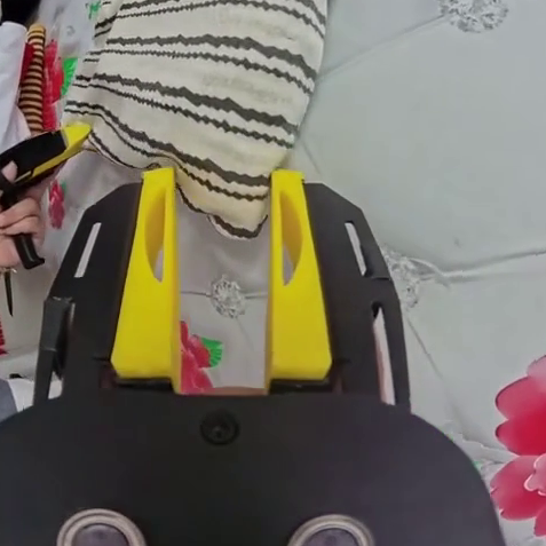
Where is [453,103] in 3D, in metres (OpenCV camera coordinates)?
(0.076, -0.061, 0.109)

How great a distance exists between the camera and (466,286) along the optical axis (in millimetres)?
130

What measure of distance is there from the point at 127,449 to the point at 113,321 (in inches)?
1.23

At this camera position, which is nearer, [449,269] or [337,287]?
[337,287]

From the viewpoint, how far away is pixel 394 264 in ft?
0.491

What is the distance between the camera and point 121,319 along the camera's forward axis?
7.0 centimetres

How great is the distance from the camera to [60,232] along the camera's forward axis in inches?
16.25

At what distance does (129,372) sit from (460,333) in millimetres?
134

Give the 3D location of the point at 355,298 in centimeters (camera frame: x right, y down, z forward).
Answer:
(2.0, 0.7, 8.1)

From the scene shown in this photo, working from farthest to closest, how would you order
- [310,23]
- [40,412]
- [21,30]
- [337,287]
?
[21,30], [310,23], [337,287], [40,412]

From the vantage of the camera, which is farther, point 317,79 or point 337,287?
point 317,79

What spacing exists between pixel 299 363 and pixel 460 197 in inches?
3.89

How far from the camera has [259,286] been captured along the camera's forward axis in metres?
0.192

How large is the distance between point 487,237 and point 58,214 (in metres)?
0.501

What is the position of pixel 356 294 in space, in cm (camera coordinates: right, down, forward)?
(2.1, 0.6, 8.2)

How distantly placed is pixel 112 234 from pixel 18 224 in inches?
10.20

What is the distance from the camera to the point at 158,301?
0.243 feet

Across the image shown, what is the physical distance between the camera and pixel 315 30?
4.74 inches

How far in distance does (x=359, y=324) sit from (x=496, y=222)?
8.4cm

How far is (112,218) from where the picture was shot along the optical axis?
0.290 ft

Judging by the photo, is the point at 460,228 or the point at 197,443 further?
the point at 460,228

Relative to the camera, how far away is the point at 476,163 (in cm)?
11.3

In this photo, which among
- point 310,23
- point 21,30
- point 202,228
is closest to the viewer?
point 310,23
